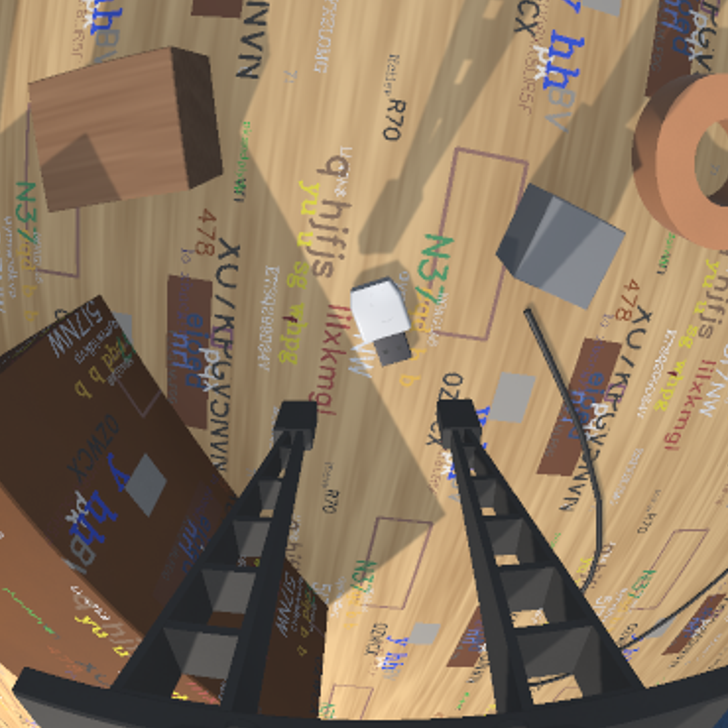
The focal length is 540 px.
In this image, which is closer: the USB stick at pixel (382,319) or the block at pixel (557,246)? The block
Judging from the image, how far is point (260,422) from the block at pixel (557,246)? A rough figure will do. 14 cm
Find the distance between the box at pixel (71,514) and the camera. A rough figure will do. 14 cm
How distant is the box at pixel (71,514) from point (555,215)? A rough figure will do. 17 cm
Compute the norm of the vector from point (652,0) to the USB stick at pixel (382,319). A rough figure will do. 16 cm
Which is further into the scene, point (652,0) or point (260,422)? Point (260,422)
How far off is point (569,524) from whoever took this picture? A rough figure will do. 25 cm
